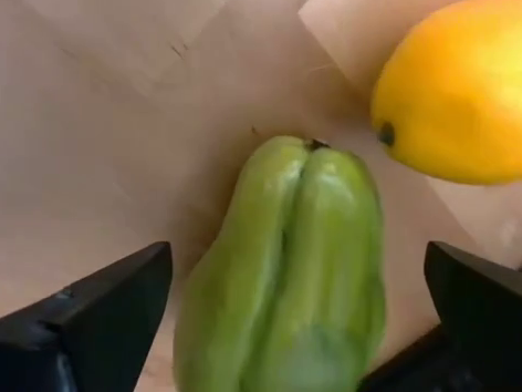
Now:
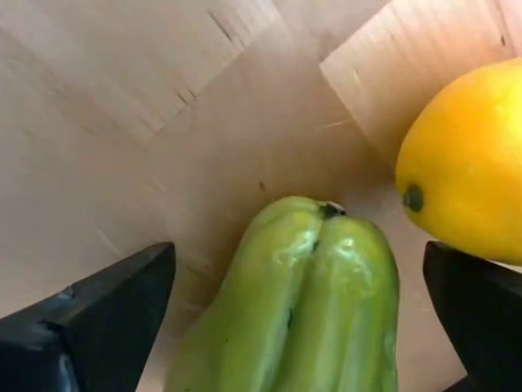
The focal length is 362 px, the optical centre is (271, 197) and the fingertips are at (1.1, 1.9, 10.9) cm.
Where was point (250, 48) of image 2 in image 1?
out of view
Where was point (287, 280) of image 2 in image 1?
[279, 204]
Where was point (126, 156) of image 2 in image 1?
[130, 108]
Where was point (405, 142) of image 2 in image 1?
[379, 80]
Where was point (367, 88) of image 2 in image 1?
[344, 32]
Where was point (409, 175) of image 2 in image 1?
[384, 113]
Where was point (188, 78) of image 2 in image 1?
[180, 30]
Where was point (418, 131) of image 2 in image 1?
[391, 69]
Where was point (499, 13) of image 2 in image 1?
out of view
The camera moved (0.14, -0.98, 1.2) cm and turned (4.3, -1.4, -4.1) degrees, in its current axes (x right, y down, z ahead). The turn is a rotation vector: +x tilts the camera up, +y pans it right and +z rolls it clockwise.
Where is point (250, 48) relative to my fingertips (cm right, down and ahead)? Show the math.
Same point in image 1: out of view, so can't triangulate
Depth ~ 8.9 cm
Right of the camera = (x - centre x) * depth / focal length = (250 - 271) * 8.9 / 362 = -0.5 cm
Down from the camera = (y - centre y) * depth / focal length = (48 - 197) * 8.9 / 362 = -3.7 cm
Offset = (right, down, depth) - fingertips = (-0.5, -3.7, 8.9) - (1.1, 1.9, 10.9) = (-1.6, -5.6, -2.0) cm
Between the fingers? no
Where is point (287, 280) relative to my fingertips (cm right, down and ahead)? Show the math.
Same point in image 1: (279, 204)
Lens distortion: small
Without the rotation = (279, 204) rotated by (-4.3, 1.4, 4.1) degrees = (286, 232)
Parallax in y = 232 - 280 = -48 px
Pixels from centre = 232 - 197 = 35 px
Depth = (focal length * move down - pixels from centre * move ahead) / parallax = (362 * (-0.98) - 35 * 1.2) / (-48) = (-354.76 - 42) / (-48) = -396.76 / (-48) = 8.3 cm
Right of the camera = (x - centre x) * depth / focal length = (287 - 271) * 8.3 / 362 = 0.4 cm
Down from the camera = (y - centre y) * depth / focal length = (280 - 197) * 8.3 / 362 = 1.9 cm
Offset = (right, down, depth) - fingertips = (0.4, 1.9, 8.3) - (1.1, 1.9, 10.9) = (-0.7, 0.0, -2.6) cm
Between the fingers? yes
